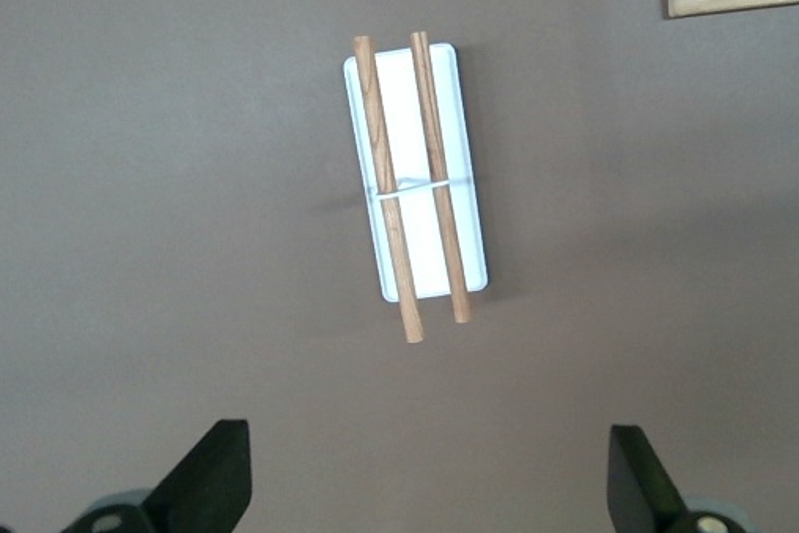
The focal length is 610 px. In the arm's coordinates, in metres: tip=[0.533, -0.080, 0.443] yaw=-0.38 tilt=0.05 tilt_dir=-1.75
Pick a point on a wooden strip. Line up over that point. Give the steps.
Wooden strip: pixel (364, 44)
Going straight down, the gripper lands at: (452, 245)
Gap right in the image: about -0.060 m
Gap up in the image: about 0.157 m
Image right, in the arm's axes = (cos(yaw), sin(yaw)) = (cos(-0.38), sin(-0.38)) = (0.929, -0.371)
Image up, in the arm's axes = (-sin(yaw), cos(yaw)) = (0.371, 0.929)
Move = gap right * image right + gap up * image up = -0.060 * (0.929, -0.371) + 0.157 * (0.371, 0.929) = (0.003, 0.168) m
Goal = tip + move = (0.533, -0.080) + (0.003, 0.168) = (0.536, 0.088) m
Length of the move = sqrt(0.003^2 + 0.168^2) = 0.168 m
Lined up before the move (within 0.02 m)? 0.168 >= 0.02, so no
